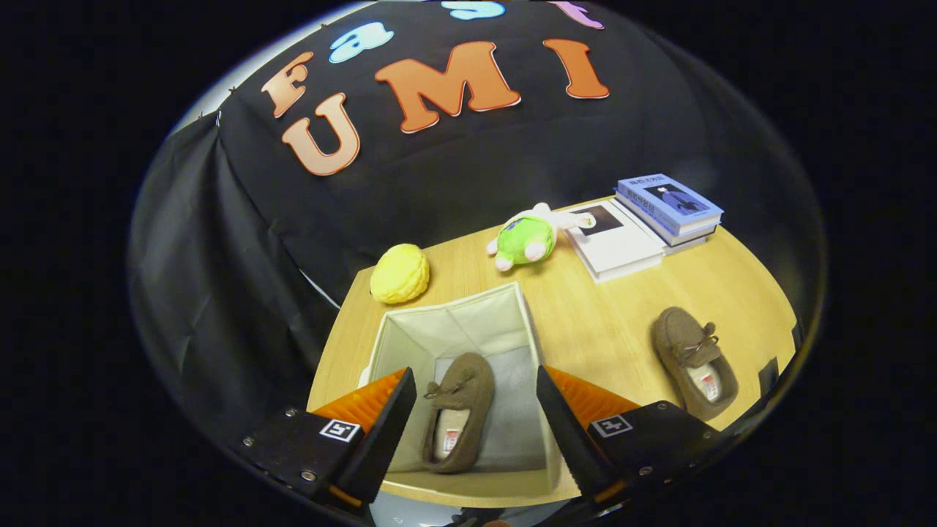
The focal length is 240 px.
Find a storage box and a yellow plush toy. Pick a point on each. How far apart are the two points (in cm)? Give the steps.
Storage box: pixel (483, 324), depth ≈ 31.0 cm
Yellow plush toy: pixel (401, 269), depth ≈ 51.7 cm
Difference across the image ≈ 19.5 cm
Depth difference = 51.7 - 31.0 = 20.7 cm
Total distance = sqrt(difference across the image^2 + depth difference^2) = sqrt(19.5^2 + 20.7^2) = 28.4 cm
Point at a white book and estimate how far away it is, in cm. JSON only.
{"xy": [619, 247], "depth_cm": 42.0}
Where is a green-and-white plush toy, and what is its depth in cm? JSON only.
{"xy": [525, 242], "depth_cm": 43.9}
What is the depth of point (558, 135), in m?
0.55
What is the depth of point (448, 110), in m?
0.50
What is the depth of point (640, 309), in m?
0.34
